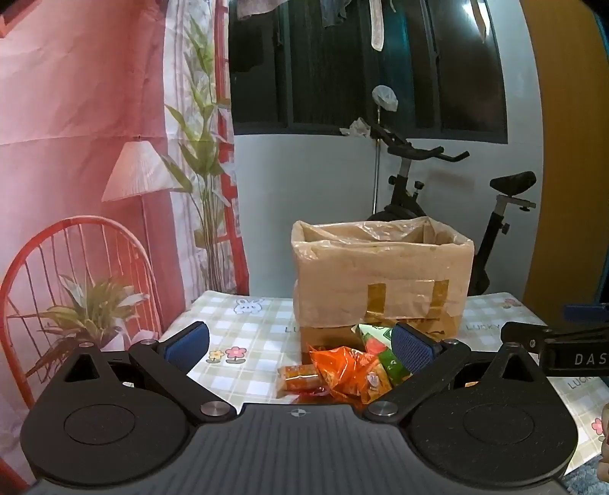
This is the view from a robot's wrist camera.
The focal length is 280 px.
**Check which of the small orange bar at (x=299, y=377) and the orange packet at (x=346, y=369) is farther from the camera.**
small orange bar

**So which is further, point (x=289, y=142) or the red chair at (x=76, y=289)?**
point (x=289, y=142)

**Can you tell how far the cardboard box at (x=380, y=281) is from the camera (cm)?**
41.0

**Please report the distance between the lens and the green packet at (x=380, y=350). Answer in cm.**
35.2

**Looking at this photo, is point (x=350, y=91) or point (x=351, y=282) farther from where the picture was taken?**
point (x=350, y=91)

